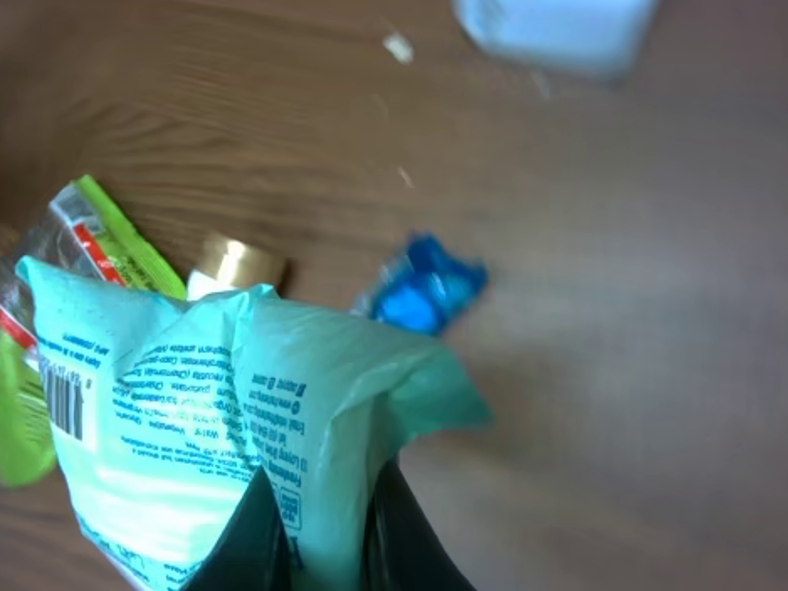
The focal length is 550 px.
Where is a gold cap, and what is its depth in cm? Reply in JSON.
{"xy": [239, 264], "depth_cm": 30.4}
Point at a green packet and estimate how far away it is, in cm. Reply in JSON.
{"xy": [86, 239], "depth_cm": 35.8}
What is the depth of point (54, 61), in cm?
45.2
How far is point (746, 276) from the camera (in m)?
0.255
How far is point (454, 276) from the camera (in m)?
0.272
